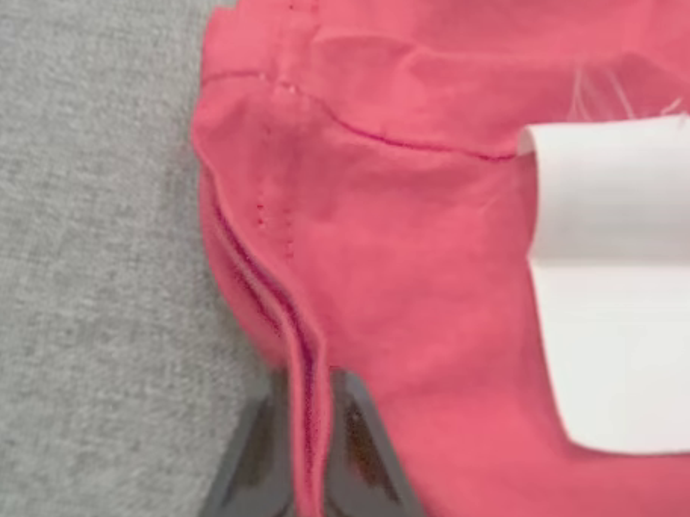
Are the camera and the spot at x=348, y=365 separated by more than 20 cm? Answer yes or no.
no
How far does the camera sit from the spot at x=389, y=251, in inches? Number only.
4.6
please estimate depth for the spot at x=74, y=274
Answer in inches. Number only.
4.0
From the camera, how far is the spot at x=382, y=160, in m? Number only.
0.124
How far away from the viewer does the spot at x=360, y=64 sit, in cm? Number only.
13.8
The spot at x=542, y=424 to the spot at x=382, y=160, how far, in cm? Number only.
4.9
